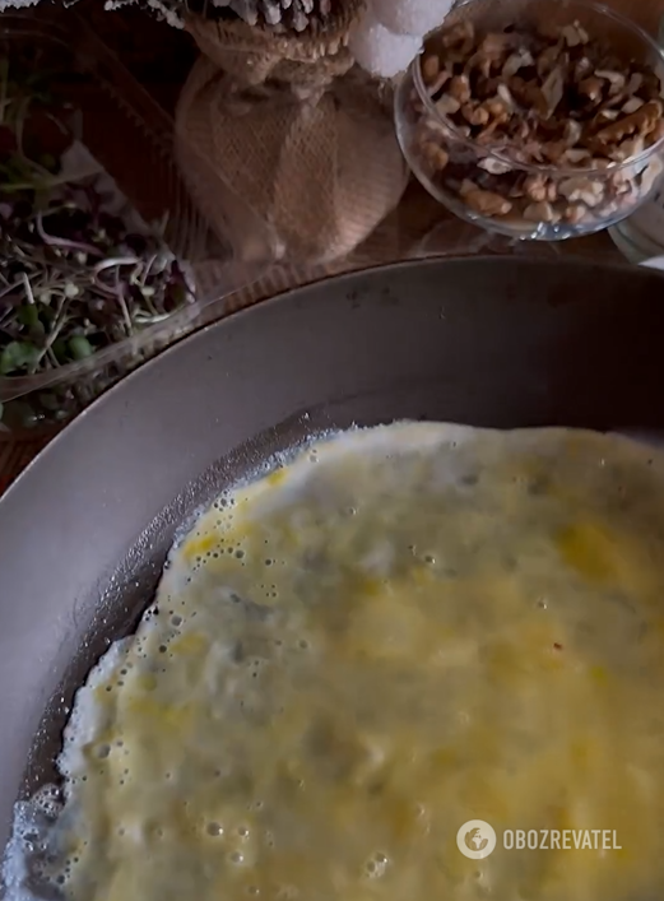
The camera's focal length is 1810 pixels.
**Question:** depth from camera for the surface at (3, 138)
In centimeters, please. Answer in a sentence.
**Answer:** The surface at (3, 138) lies at roughly 69.0 cm from the camera.

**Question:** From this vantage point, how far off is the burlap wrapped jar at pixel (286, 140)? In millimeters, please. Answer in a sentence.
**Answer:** Along the camera's viewing axis, the burlap wrapped jar at pixel (286, 140) is 682 mm out.

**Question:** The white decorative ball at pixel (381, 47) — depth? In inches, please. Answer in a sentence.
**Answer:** From the viewpoint of this photo, the white decorative ball at pixel (381, 47) is 25.5 in away.

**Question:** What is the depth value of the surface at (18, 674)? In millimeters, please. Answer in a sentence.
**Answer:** The range from the camera to the surface at (18, 674) is 607 mm.

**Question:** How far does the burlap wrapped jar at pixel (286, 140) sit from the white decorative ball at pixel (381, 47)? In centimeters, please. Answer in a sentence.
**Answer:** Going straight from the white decorative ball at pixel (381, 47) to the burlap wrapped jar at pixel (286, 140) covers 5.7 cm.

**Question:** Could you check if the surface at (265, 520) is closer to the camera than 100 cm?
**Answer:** yes

